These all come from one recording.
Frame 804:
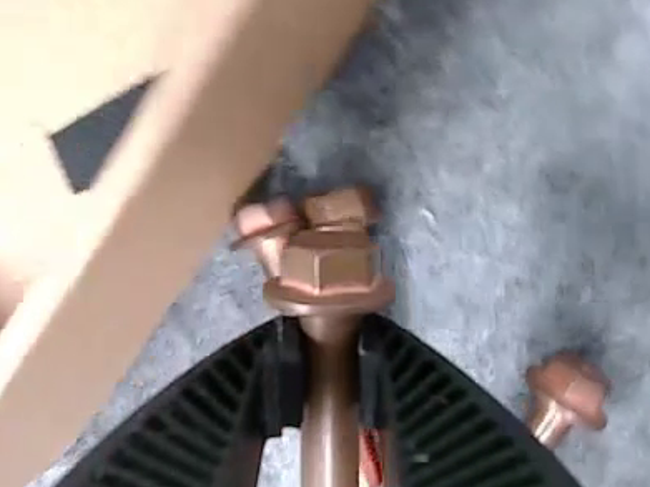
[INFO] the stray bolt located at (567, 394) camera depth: 6.5 inches
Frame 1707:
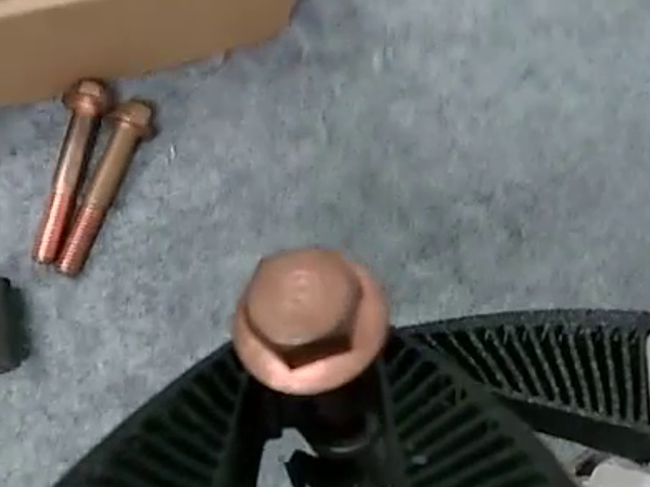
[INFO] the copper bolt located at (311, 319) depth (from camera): 4.4 inches
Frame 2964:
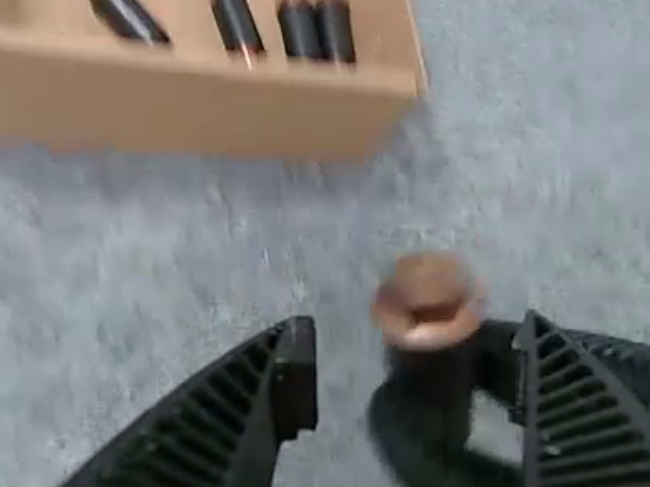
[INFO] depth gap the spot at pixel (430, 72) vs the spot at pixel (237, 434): 13.3 inches
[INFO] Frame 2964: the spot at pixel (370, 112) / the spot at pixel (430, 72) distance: 4.8 inches
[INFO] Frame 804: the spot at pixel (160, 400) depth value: 4.2 inches
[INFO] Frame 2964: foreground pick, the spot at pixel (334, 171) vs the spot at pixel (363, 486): The spot at pixel (363, 486)
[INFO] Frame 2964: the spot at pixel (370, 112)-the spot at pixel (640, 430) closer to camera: The spot at pixel (640, 430)
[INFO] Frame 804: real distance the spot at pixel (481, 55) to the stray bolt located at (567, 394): 3.1 inches
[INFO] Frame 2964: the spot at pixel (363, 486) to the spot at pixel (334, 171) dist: 6.1 inches
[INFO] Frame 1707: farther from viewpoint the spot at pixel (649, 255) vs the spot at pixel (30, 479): The spot at pixel (649, 255)
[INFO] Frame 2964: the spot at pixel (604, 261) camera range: 15.8 inches
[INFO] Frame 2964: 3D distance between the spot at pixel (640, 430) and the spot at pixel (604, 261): 12.8 inches
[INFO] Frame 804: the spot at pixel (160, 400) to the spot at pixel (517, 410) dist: 3.9 inches
